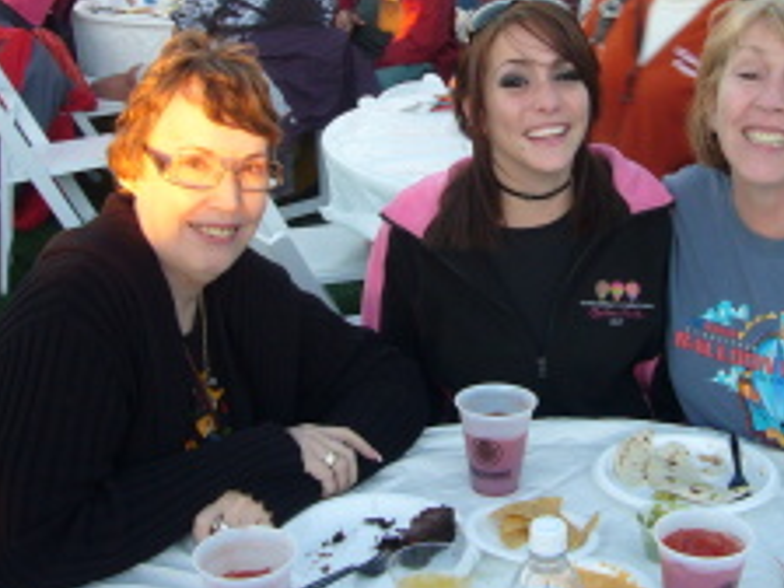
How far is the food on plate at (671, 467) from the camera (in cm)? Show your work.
Opposite edges: (610, 470), (747, 481)
Physical size ≈ 21.4 cm
Apparent size = √((747 - 610)² + (481 - 470)²) = 137 px
Focal length ≈ 1110 px
Depth = focal length × physical size / apparent size = 1110 × 21.4 / 137 = 173.4 cm
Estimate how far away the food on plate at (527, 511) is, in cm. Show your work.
Opposite edges: (490, 520), (599, 519)
Physical size ≈ 15.5 cm
Apparent size = √((599 - 490)² + (520 - 519)²) = 109 px
Depth = focal length × physical size / apparent size = 1110 × 15.5 / 109 = 157.8 cm
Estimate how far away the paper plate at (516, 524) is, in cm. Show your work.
Opposite edges: (467, 535), (600, 521)
Physical size ≈ 18.7 cm
Apparent size = √((600 - 467)² + (535 - 521)²) = 134 px
Depth = focal length × physical size / apparent size = 1110 × 18.7 / 134 = 154.9 cm
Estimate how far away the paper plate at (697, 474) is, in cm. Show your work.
Opposite edges: (593, 468), (778, 471)
Physical size ≈ 28.8 cm
Apparent size = √((778 - 593)² + (471 - 468)²) = 185 px
Depth = focal length × physical size / apparent size = 1110 × 28.8 / 185 = 172.8 cm
